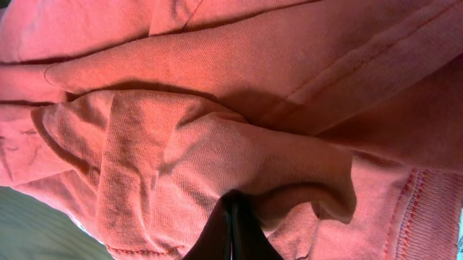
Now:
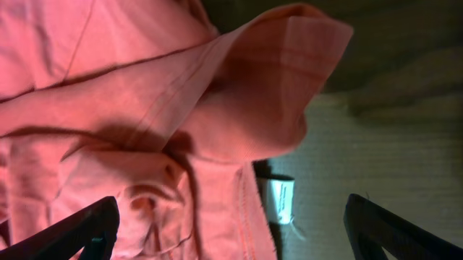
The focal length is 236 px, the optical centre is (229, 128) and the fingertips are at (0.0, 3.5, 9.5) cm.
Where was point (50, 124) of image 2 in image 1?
[161, 80]
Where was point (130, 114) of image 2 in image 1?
[284, 76]
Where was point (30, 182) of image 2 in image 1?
[128, 147]
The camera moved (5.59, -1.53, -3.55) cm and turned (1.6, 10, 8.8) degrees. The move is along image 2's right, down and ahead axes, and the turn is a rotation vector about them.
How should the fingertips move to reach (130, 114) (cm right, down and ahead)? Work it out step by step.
Same point in image 1: (284, 76)
Lens distortion: small
With the camera's turn undone = (284, 76) rotated by (-1.6, -10, -8.8) degrees = (234, 79)
Parallax in x = 234 - 130 = 104 px
Pixels from centre = 234 - 229 = 5 px
Depth = (focal length * move right - pixels from centre * move ahead) / parallax = (236 * 5.59 - 5 * (-3.55)) / 104 = (1319.24 - (-17.75)) / 104 = 1336.99 / 104 = 12.9 cm
Right of the camera = (x - centre x) * depth / focal length = (130 - 229) * 12.9 / 236 = -5.4 cm
Down from the camera = (y - centre y) * depth / focal length = (114 - 128) * 12.9 / 236 = -0.8 cm
From the fingertips = (right, down, depth) - fingertips = (-5.4, -0.8, 12.9) - (0.0, 3.5, 9.5) = (-5.4, -4.3, 3.4) cm
Is that point where the fingertips would close? no
